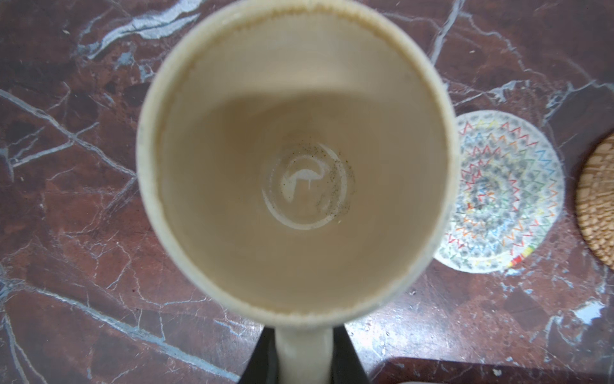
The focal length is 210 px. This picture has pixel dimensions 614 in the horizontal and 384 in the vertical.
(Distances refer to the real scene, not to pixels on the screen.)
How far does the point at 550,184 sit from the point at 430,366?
148 millimetres

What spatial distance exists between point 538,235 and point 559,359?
0.093 metres

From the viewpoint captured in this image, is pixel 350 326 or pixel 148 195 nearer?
pixel 148 195

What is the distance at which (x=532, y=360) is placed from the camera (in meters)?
0.160

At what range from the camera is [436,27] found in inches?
6.02

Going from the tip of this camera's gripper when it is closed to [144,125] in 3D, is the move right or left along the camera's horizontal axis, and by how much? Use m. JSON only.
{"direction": "left", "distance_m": 0.042}

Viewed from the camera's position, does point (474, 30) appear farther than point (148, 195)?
Yes

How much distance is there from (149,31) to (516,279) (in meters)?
0.317

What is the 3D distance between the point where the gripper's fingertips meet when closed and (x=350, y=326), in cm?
8.7

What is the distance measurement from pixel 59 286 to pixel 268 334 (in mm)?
203

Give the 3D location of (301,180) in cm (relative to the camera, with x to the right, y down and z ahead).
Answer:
(-0.3, -0.7, 14.2)

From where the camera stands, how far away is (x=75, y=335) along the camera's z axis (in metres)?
0.166

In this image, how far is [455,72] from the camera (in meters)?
0.154

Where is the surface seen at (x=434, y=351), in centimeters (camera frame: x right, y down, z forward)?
(9.6, 11.2, 16.1)

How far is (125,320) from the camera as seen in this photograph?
0.540 feet

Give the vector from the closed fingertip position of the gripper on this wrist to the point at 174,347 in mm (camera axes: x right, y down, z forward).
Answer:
(-100, 61, 71)

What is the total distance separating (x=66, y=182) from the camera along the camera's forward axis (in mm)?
162

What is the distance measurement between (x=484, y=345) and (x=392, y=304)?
7.4cm

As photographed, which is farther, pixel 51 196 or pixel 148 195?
pixel 51 196

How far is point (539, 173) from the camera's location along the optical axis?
0.487ft

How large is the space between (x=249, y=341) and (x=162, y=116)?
163 mm

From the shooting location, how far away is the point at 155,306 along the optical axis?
0.538 feet

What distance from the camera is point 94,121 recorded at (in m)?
0.160

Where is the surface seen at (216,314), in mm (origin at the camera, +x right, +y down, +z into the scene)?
(-68, 87, 163)

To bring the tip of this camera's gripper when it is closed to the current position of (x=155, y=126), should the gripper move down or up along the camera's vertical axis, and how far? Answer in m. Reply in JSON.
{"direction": "up", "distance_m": 0.067}
